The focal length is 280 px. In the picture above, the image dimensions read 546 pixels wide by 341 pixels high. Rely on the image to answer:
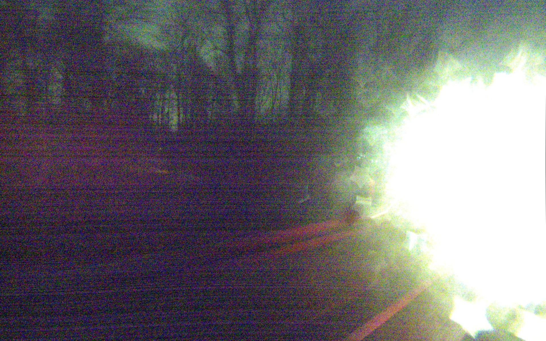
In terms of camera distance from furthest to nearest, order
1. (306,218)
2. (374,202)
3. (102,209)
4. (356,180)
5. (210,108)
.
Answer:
(210,108)
(306,218)
(374,202)
(356,180)
(102,209)

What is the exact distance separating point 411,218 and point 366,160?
13.8 ft

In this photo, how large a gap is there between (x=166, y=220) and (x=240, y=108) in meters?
14.7

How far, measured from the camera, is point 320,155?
1029cm

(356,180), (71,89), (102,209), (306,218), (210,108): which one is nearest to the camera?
(71,89)

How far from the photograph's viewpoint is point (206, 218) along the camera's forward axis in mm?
14113

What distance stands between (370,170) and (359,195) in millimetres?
1311

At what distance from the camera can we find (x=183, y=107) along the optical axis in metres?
35.4

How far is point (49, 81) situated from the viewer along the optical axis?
7333mm

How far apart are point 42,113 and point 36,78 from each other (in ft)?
6.56

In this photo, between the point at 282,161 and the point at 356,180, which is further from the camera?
the point at 356,180

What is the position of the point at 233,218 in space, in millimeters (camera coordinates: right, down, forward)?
(-2130, 2980, 16912)

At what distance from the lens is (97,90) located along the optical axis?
9.00 metres

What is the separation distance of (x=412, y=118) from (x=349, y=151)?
3269 cm

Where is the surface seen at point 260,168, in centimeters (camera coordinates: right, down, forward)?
(-27, 5, 838)

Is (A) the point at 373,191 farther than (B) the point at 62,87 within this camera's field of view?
Yes

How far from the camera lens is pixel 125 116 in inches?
445

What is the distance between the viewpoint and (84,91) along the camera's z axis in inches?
321

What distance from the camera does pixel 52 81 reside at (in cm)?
735

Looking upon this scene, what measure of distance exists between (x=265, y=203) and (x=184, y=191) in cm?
2182

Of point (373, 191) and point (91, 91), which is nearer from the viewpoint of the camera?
point (91, 91)

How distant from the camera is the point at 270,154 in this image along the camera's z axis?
330 inches

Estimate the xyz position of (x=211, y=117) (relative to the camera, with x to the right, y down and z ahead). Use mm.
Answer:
(-6052, -4982, 29489)
